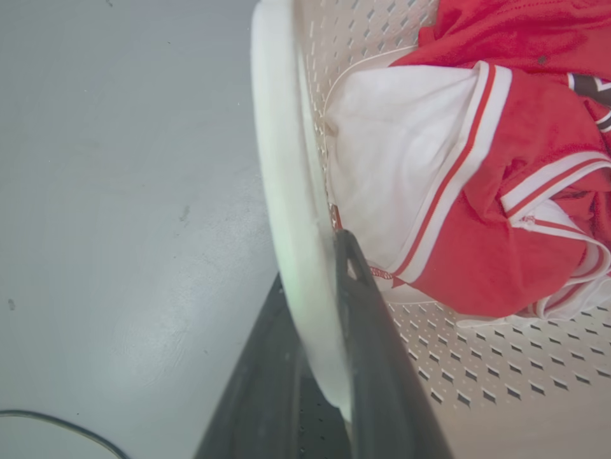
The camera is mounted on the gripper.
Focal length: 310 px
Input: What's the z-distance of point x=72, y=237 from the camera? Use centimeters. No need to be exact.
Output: 39
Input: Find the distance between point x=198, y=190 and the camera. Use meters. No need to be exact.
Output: 0.37
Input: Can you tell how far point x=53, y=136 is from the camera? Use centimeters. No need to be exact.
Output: 38
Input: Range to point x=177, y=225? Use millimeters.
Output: 382
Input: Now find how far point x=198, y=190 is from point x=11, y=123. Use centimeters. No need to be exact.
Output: 25
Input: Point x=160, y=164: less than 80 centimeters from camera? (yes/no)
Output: yes
